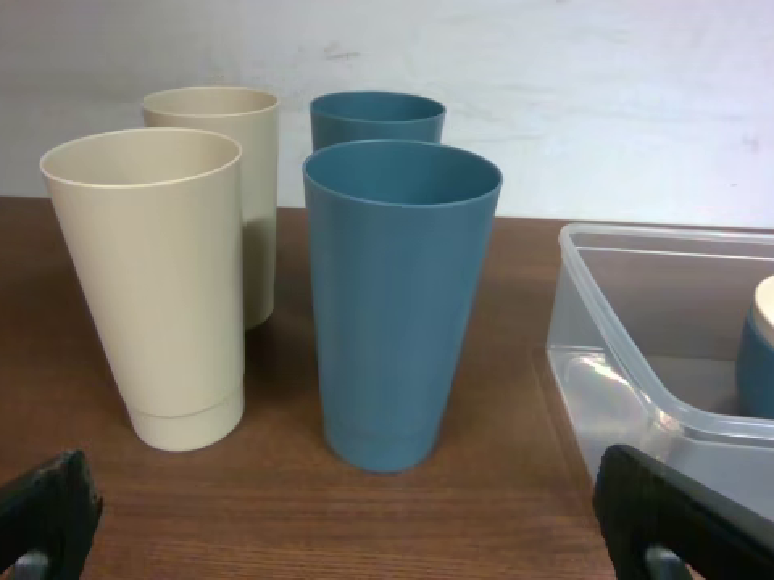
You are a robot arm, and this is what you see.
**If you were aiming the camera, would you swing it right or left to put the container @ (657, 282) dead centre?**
Right.

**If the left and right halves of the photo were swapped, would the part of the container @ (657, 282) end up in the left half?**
Yes.

